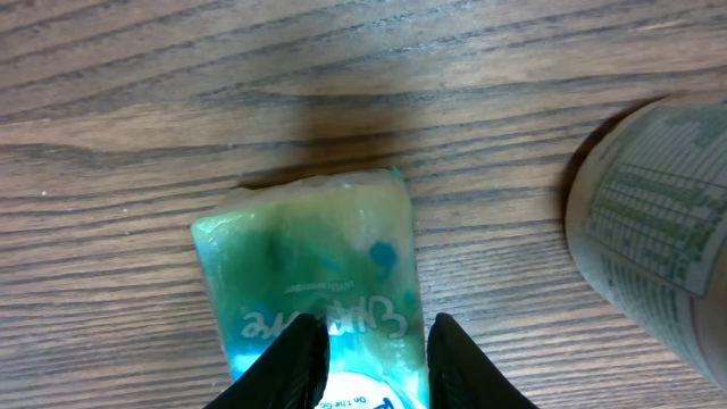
Query: Find the distance between point (493, 234) and the camera. Report lengths in cm. Digits only.
Result: 11.6
Query: I'm trying to figure out how much farther back point (592, 40) is than point (691, 228). Any idea in cm? Digits only.
Result: 3.3
Query: Of the two, point (540, 263) and point (617, 193), which one is farther back?
Result: point (540, 263)
Query: Is point (596, 311) less than 17 cm out from the lens?
Result: Yes.
Query: Determine whether point (236, 150) is positioned at a distance of less than 19 cm from the camera.
Result: Yes.
Query: How long would a straight line from point (236, 150) to point (691, 228) be in cm? Digits only.
Result: 10.7
